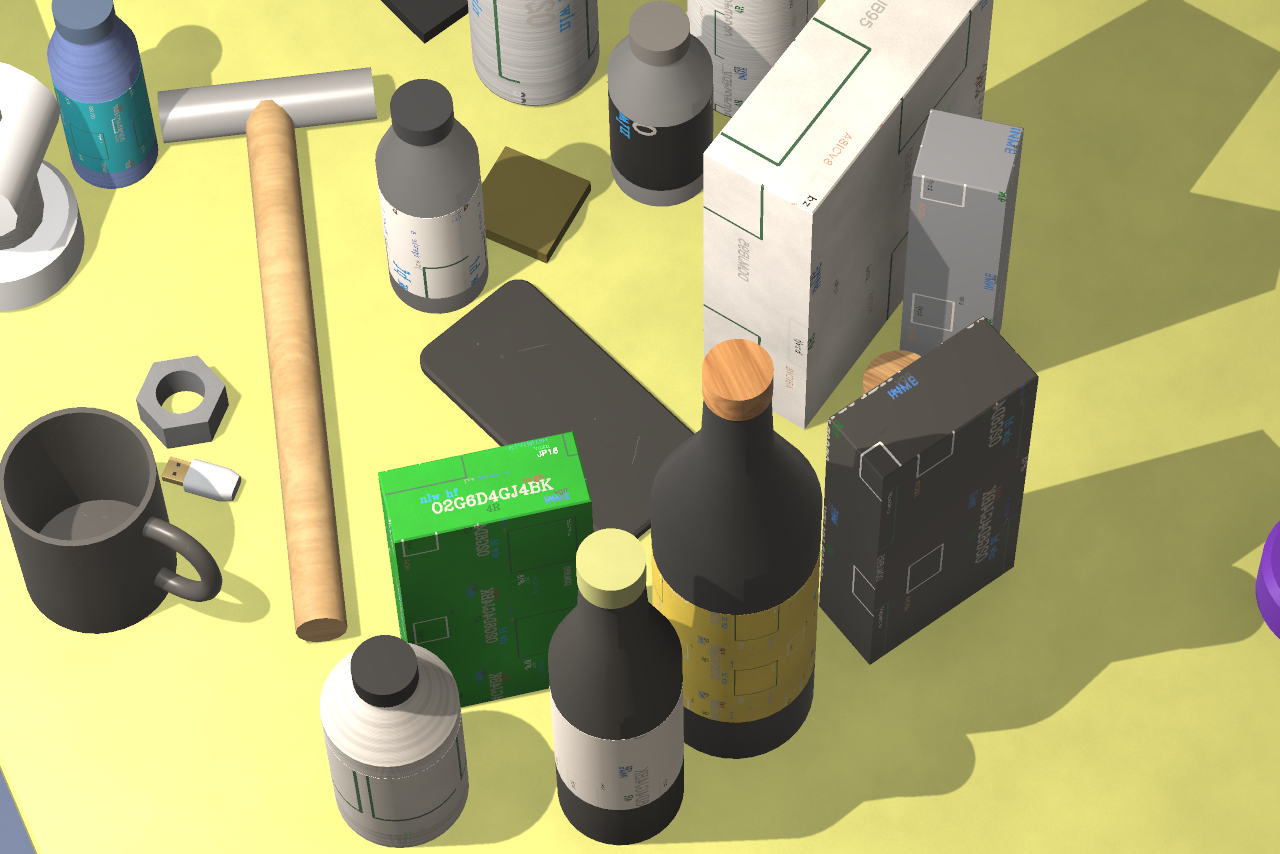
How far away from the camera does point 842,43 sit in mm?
2003

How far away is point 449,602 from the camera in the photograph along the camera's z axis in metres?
1.962

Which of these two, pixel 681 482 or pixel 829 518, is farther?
pixel 829 518

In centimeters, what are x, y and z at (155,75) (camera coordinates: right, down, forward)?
(-25.2, -18.3, 224.1)

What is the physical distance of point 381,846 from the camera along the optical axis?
202.4cm

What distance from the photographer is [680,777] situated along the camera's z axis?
200.5cm

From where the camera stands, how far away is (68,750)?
2051 millimetres

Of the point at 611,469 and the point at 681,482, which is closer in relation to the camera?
the point at 681,482

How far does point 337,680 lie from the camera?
1955mm

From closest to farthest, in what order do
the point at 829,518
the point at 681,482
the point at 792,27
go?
the point at 681,482
the point at 829,518
the point at 792,27

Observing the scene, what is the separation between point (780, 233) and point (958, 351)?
10.9cm

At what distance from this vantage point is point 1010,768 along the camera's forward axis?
2039 mm

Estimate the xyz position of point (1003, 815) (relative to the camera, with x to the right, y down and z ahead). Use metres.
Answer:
(0.171, 0.183, 2.027)

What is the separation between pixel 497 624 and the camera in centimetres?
199.2

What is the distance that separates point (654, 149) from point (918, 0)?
19.3 centimetres

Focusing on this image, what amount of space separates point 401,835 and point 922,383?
0.328m

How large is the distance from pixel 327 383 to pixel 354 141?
0.473ft
